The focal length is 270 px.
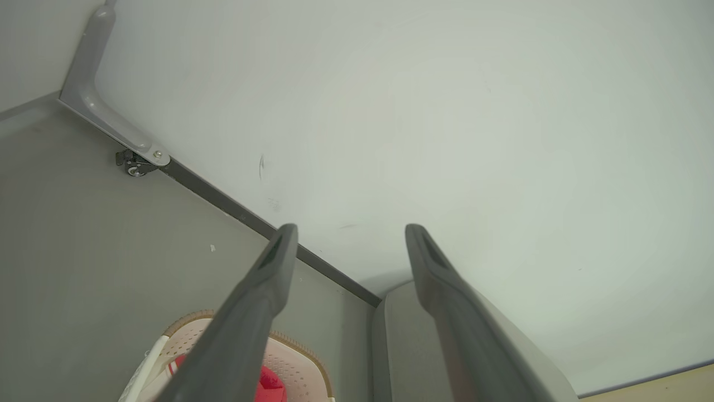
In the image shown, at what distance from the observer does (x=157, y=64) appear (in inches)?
18.22

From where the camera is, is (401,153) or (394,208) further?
(394,208)

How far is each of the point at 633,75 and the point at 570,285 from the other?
646 millimetres

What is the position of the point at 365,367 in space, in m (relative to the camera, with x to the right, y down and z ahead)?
(0.025, 0.471, 0.729)

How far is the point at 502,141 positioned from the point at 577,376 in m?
1.476

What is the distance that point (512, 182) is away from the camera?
1.996ft

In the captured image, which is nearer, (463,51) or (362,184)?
(463,51)

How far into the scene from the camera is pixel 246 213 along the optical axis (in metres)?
0.671

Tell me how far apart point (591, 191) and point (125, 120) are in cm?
100.4

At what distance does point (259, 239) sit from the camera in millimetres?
702

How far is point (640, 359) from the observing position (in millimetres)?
1184

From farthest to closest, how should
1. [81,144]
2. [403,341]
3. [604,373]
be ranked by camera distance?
[604,373] > [403,341] > [81,144]

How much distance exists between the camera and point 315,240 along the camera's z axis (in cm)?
73.2

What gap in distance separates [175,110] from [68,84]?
16.0 centimetres

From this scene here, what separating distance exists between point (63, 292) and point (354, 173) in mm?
513

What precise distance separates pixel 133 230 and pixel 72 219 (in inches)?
3.46

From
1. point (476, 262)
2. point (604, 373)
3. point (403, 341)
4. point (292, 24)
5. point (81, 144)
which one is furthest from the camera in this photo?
point (604, 373)

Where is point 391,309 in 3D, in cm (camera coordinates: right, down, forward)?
(9.6, 32.2, 75.2)

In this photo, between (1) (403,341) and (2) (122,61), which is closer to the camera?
(2) (122,61)

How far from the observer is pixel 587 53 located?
1.473ft

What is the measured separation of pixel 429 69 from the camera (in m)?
0.474

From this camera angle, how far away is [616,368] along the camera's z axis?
4.059 feet

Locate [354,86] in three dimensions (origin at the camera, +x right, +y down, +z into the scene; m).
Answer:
(-0.004, -0.194, 0.493)
